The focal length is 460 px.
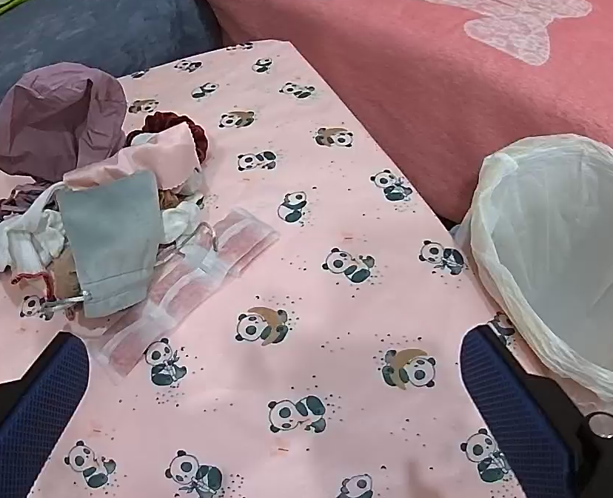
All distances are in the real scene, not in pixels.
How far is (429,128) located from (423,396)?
349 millimetres

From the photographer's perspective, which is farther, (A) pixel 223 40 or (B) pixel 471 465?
(A) pixel 223 40

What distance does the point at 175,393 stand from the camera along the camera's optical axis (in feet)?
0.907

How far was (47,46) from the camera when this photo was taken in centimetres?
62.1

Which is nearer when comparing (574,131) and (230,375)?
(230,375)

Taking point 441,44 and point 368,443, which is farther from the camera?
point 441,44

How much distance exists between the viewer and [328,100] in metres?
0.452

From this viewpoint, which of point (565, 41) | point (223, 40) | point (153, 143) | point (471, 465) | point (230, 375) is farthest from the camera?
point (223, 40)

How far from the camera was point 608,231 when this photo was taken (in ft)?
1.338

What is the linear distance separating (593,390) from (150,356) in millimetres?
295

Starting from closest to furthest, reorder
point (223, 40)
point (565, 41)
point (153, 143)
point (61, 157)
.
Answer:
point (153, 143) < point (61, 157) < point (565, 41) < point (223, 40)

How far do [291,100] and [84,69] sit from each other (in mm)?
221

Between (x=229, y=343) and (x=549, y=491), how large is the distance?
0.248 meters

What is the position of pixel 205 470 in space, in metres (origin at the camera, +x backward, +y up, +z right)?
(-0.247, -0.135, -0.058)

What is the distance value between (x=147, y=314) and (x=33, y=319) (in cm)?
10.1

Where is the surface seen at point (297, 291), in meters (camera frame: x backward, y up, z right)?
(-0.319, -0.030, -0.006)

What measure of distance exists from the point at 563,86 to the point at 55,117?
0.476 meters

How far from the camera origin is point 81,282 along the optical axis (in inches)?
10.34

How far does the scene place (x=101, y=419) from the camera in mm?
265

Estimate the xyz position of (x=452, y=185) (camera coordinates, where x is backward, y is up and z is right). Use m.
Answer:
(-0.537, 0.075, 0.180)

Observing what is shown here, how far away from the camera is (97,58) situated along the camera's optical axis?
641mm

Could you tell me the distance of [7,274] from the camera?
1.090ft

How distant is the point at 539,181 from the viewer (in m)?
0.401
